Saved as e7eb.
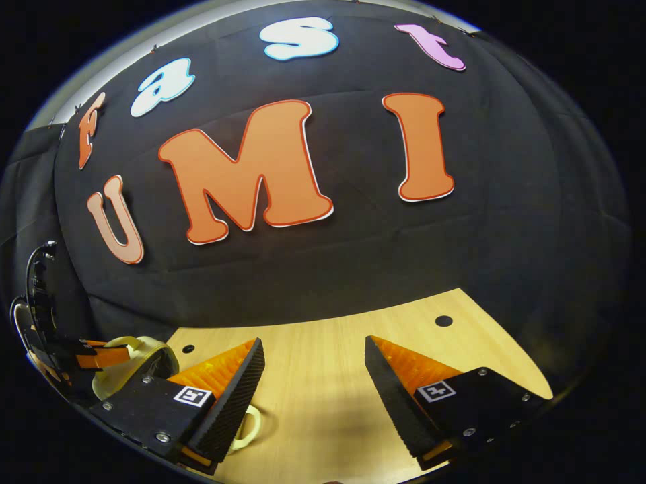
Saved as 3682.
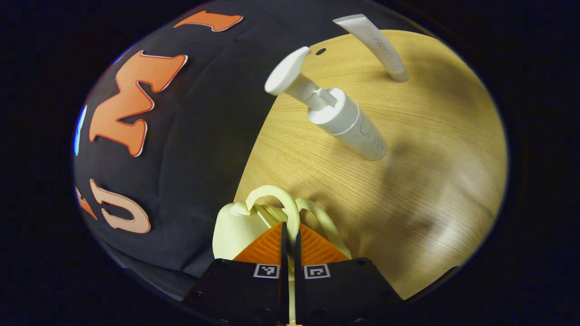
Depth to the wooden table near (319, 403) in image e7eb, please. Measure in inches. 13.9 inches
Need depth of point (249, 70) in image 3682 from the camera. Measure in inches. 15.9 inches
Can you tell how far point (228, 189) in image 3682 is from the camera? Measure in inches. 23.3 inches
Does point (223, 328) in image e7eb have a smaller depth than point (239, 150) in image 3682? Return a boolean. false
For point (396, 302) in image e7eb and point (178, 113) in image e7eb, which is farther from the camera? point (396, 302) in image e7eb
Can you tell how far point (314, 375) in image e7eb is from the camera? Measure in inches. 17.5 inches
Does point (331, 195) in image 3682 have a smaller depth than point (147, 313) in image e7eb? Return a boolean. true
